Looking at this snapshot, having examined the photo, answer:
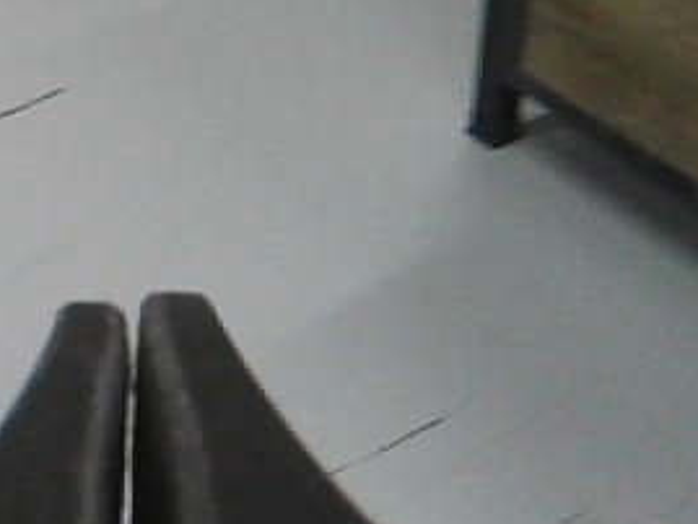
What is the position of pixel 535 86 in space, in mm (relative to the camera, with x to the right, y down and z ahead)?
(208, -197, 1486)

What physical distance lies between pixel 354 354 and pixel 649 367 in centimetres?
28.1

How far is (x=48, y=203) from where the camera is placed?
4.950 ft

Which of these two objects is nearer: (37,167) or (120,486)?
(120,486)

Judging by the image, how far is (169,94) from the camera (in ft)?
5.488

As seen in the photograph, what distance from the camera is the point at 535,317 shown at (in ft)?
4.572

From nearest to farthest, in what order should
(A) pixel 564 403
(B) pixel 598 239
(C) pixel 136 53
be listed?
(A) pixel 564 403
(B) pixel 598 239
(C) pixel 136 53

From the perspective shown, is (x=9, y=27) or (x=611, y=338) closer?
(x=611, y=338)

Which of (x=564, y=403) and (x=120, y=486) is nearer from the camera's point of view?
(x=120, y=486)

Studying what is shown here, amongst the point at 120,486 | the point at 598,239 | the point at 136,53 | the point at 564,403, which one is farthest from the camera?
the point at 136,53

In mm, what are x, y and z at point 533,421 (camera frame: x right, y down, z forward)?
(167, 145, 1296)

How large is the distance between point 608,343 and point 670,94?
254mm

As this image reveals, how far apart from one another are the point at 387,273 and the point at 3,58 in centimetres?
66.1

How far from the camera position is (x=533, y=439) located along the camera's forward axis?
128.0cm

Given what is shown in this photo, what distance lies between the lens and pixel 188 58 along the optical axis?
1730 mm

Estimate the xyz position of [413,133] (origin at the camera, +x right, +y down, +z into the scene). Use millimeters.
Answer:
(80, -158, 1614)

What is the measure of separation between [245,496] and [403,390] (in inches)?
48.36

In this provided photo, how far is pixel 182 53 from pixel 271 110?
184mm

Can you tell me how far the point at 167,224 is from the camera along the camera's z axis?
58.45 inches

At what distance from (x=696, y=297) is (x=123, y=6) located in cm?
88.5

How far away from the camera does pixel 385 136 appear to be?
5.278 ft

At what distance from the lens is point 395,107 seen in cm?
165.0

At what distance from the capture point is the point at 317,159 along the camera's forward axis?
5.159 ft
